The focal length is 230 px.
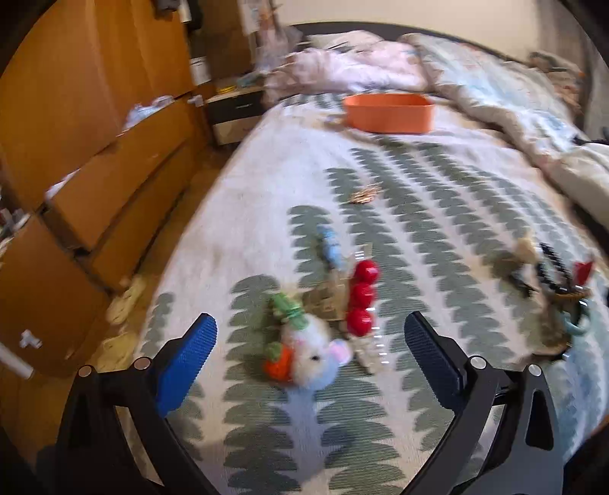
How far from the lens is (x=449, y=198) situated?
0.867ft

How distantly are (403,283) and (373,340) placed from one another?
6.2 centimetres

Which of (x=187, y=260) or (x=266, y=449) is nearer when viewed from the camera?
(x=266, y=449)

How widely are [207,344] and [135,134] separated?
908 mm

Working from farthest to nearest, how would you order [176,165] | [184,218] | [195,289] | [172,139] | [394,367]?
1. [184,218]
2. [176,165]
3. [172,139]
4. [195,289]
5. [394,367]

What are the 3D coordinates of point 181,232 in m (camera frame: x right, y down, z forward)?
(-0.583, -0.076, 0.994)

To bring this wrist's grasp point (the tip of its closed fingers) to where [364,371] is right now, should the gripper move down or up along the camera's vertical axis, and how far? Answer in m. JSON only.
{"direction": "down", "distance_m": 0.054}

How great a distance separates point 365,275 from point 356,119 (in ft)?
1.32

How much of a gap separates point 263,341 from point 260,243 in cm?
10.7

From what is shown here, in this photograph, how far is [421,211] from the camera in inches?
10.19

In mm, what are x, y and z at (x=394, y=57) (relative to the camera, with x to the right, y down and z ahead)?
(409, -886, 765)

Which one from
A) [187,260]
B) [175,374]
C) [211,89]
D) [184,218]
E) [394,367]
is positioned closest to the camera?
[175,374]

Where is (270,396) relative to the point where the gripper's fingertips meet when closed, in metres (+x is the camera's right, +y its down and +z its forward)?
(-0.024, 0.066, 0.006)

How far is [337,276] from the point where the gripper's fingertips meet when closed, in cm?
4.7

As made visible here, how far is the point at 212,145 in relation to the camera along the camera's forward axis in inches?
59.95

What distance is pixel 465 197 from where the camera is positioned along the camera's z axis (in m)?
0.26

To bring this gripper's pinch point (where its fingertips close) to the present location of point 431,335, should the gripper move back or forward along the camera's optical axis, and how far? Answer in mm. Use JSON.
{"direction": "back", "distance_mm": 50}

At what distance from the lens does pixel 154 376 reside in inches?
2.33

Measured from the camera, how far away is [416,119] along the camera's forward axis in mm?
392

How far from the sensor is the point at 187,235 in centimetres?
30.5

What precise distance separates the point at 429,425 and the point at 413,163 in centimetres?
36.9

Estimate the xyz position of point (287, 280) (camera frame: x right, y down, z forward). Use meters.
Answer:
(-0.016, 0.028, 0.208)

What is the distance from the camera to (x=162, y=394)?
0.183ft

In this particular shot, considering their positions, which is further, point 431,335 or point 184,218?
point 184,218

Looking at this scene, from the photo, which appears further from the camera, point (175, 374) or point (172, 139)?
point (172, 139)

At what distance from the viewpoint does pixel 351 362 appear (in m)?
0.16

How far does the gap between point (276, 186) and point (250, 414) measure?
275mm
